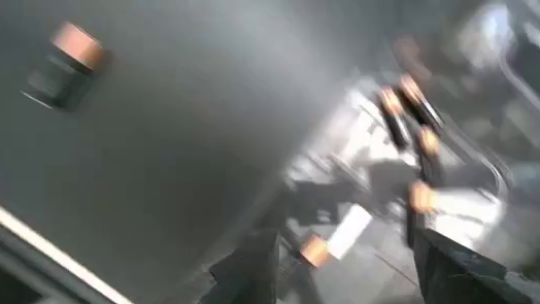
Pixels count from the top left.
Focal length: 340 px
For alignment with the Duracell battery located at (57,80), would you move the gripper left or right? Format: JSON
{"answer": "left"}
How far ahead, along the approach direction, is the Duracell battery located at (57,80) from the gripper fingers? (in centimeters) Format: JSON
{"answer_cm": 12}
